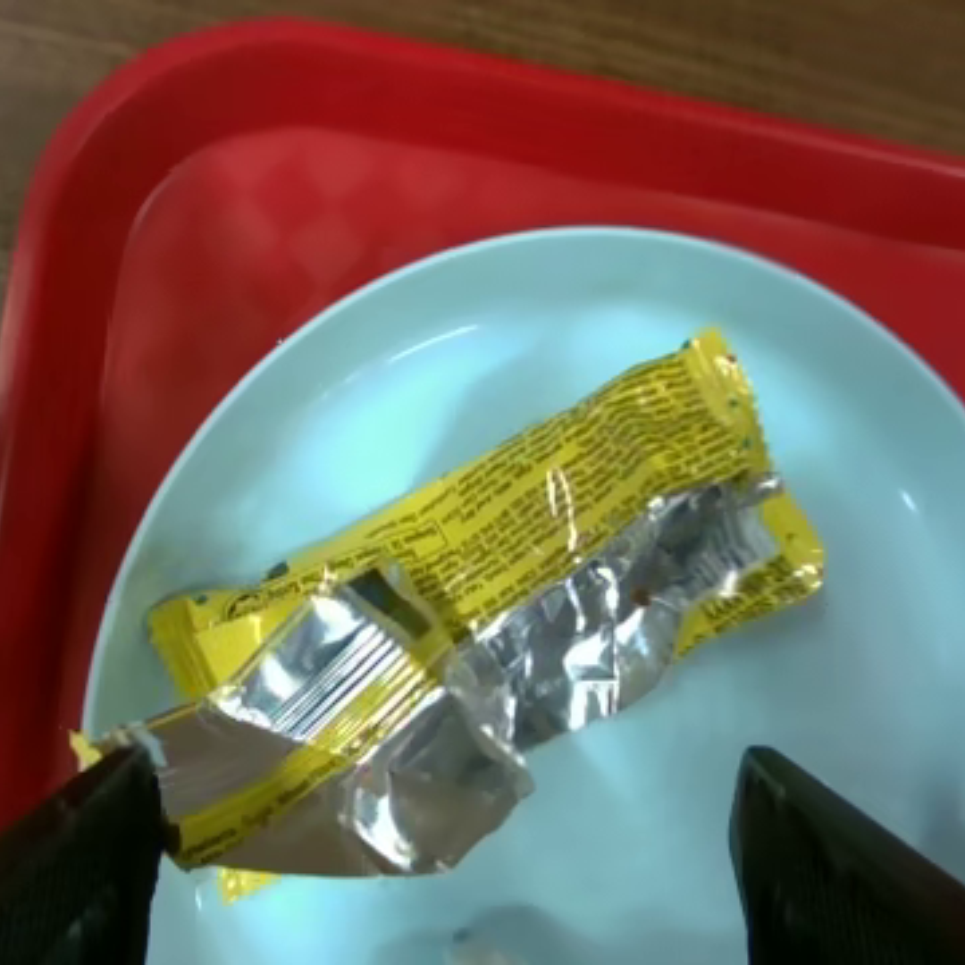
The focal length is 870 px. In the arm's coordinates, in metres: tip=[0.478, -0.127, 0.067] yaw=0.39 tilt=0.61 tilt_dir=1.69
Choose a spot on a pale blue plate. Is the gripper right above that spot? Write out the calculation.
Pale blue plate: at (883, 537)
Going straight down, the gripper lands at: (379, 713)
Gap right in the image ≈ 0.105 m
Gap up in the image ≈ 0.036 m
Image right, in the arm's axes = (cos(yaw), sin(yaw)) = (cos(0.39), sin(0.39)) = (0.925, 0.380)
Image up, in the arm's axes = (-sin(yaw), cos(yaw)) = (-0.380, 0.925)
Move = gap right · image right + gap up · image up = 0.105 · (0.925, 0.380) + 0.036 · (-0.380, 0.925) = (0.083, 0.073) m
Target = tip + move = (0.478, -0.127) + (0.083, 0.073) = (0.561, -0.054) m
Length of the move = √(0.083² + 0.073²) = 0.111 m
Lined up (within 0.02 m)? 0.111 ≥ 0.02, so no
